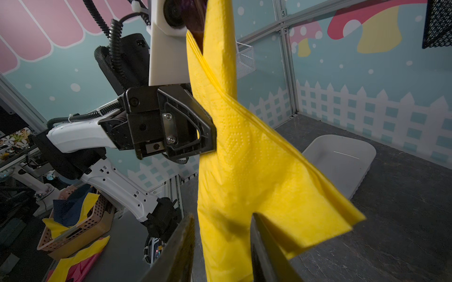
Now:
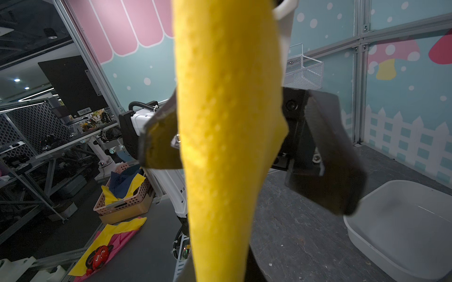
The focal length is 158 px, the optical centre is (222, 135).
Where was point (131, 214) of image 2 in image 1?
[90, 239]
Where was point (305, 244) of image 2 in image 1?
hidden
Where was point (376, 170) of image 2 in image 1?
[309, 132]
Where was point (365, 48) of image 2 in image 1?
[286, 30]
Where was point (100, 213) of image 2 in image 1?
[49, 250]
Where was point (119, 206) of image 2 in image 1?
[73, 234]
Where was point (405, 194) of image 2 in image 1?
[327, 146]
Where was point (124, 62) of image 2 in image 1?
[37, 68]
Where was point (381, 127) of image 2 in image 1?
[308, 97]
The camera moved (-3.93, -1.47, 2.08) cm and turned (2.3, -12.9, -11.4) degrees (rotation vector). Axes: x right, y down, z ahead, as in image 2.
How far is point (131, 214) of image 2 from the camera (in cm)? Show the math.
Same point in image 1: (90, 239)
Lens distortion: small, but non-square pixels can throw off triangulation
Depth by eye ≈ 72.6 cm
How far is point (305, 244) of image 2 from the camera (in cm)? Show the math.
Same point in image 1: hidden, so can't triangulate
Depth by eye ≈ 43.7 cm
